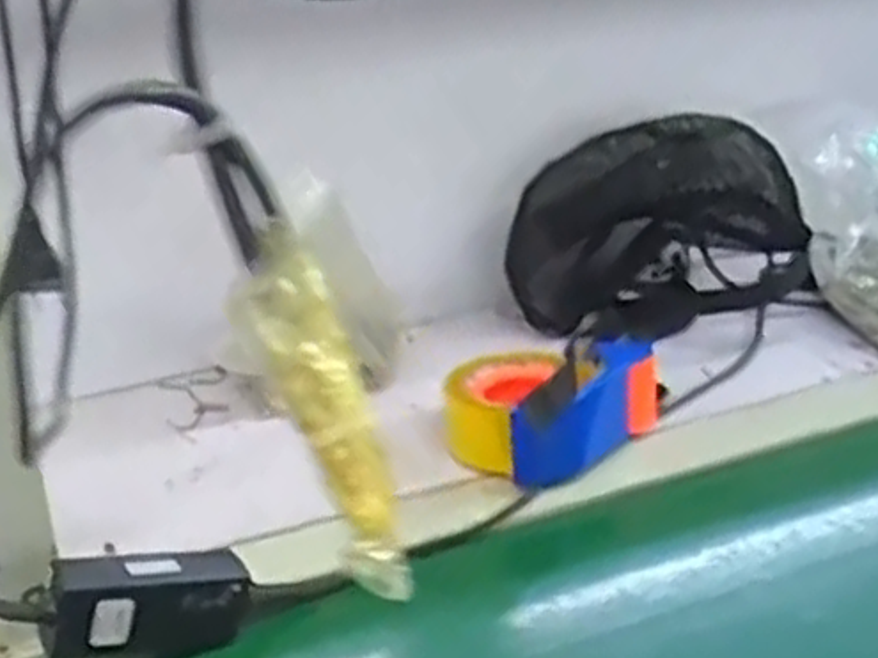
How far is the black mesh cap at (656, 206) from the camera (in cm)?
97.2
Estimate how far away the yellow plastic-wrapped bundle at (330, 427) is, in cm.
22.6
